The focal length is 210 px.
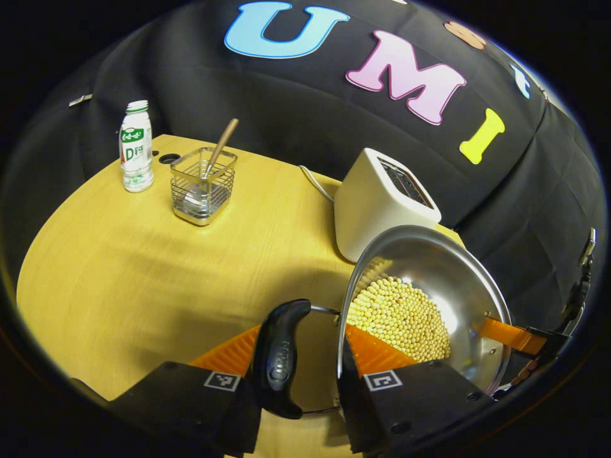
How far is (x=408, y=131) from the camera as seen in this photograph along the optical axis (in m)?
0.554

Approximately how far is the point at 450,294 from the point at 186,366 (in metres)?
0.298

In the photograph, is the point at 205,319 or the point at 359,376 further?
the point at 205,319

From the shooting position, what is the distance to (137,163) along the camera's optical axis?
0.804 feet

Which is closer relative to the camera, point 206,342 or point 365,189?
point 206,342

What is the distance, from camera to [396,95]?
0.459 metres

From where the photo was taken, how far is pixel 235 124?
29.4 cm

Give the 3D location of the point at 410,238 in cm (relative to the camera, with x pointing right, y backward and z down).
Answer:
(10.9, -19.0, 1.0)

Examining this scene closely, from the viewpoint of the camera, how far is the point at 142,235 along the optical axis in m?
0.241

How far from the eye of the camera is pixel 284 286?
0.903 feet

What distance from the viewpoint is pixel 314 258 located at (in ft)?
1.098

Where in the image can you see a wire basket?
(203, 185)

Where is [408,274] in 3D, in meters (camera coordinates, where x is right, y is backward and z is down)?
(0.126, -0.222, 0.063)

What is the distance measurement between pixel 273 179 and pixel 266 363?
45.8cm

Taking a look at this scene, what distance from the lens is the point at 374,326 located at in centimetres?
17.0

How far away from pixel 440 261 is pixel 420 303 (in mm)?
65

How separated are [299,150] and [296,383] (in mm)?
667

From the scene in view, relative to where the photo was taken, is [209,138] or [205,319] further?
[209,138]

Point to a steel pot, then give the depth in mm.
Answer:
(437, 267), 215 mm

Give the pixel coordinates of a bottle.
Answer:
[137,147]
